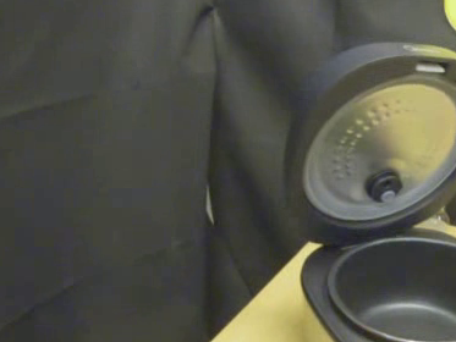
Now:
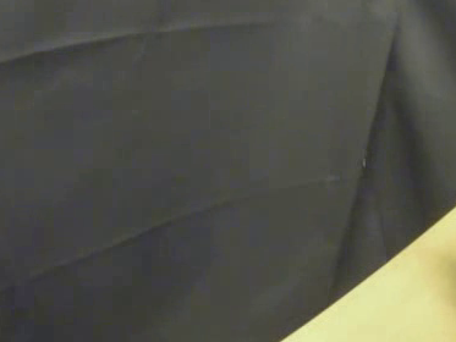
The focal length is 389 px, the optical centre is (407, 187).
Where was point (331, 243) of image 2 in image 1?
[195, 303]
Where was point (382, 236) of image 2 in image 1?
[247, 286]
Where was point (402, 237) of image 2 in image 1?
[266, 284]
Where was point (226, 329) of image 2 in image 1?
out of view
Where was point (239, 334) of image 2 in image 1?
out of view
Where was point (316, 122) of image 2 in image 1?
[148, 187]
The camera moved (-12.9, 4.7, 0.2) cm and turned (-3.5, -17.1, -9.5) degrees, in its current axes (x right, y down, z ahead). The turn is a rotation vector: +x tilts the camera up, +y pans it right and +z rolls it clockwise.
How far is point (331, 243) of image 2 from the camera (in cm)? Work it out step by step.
Match in image 1: (195, 303)
Lens distortion: too large to triangulate
Depth by eye ≈ 115.5 cm
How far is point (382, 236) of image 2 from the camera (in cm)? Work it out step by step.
Match in image 1: (247, 286)
Lens distortion: too large to triangulate
Depth by eye ≈ 137.8 cm
